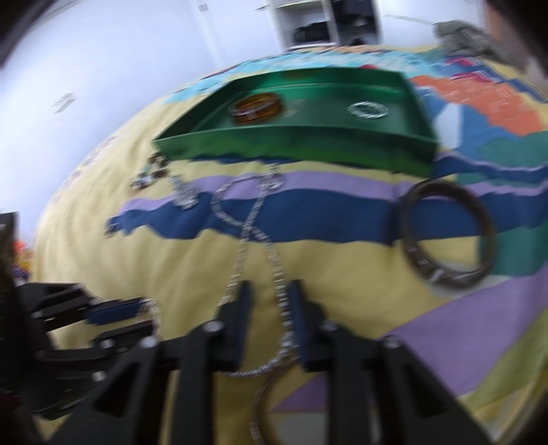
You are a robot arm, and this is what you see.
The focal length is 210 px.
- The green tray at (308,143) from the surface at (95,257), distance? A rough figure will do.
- 262 millimetres or so.
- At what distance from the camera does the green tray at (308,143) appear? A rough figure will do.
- Its depth is about 154 millimetres.
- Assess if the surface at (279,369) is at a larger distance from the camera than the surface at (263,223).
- no
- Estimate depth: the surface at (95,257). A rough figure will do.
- Somewhere near 185 millimetres.
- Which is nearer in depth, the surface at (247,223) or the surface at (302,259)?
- It's the surface at (302,259).
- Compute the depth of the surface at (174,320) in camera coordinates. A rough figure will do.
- That's 114 millimetres.
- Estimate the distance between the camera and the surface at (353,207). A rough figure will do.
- About 128 millimetres.
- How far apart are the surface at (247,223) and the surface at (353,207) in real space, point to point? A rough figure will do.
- It comes to 73 millimetres.
